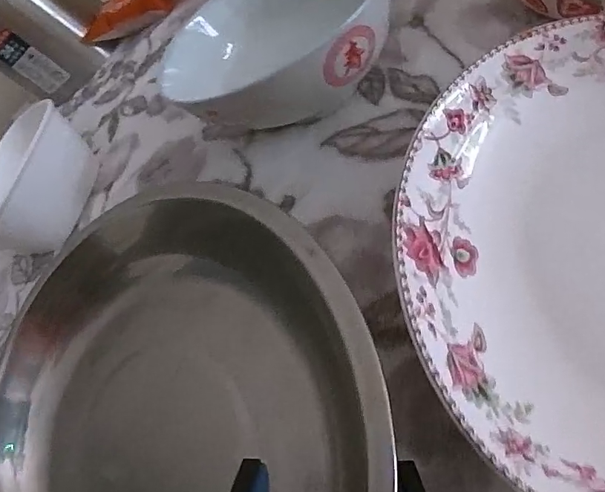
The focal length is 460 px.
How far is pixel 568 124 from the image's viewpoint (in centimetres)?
14.3

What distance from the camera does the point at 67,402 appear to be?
0.21m

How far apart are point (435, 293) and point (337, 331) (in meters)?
0.03

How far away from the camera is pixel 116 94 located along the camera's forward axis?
0.36 m

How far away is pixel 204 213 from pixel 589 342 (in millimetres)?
143

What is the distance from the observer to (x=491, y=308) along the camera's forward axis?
127 millimetres

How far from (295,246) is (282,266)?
16mm

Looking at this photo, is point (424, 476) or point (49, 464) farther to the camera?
point (49, 464)

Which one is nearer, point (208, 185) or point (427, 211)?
point (427, 211)

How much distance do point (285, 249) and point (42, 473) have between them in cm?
18.8

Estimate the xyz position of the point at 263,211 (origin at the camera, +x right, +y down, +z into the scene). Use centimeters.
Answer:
(-1.3, -1.2, 15.4)

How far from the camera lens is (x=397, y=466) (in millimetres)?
97

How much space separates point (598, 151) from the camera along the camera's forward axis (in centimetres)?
13.5

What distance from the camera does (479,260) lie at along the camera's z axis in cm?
13.5

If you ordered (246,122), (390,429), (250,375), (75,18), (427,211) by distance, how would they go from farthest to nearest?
(75,18)
(246,122)
(250,375)
(427,211)
(390,429)

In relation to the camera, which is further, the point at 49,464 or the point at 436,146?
the point at 49,464

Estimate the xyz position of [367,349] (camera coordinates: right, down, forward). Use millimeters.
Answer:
(17, 26, 113)

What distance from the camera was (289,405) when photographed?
14.9cm

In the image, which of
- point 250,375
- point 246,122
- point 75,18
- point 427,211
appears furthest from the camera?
point 75,18

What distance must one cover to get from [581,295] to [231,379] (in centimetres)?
12.7

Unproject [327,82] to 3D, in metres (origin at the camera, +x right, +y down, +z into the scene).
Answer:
(0.009, -0.064, 0.169)

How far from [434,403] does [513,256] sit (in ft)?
0.17

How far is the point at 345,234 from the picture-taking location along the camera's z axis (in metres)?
0.17
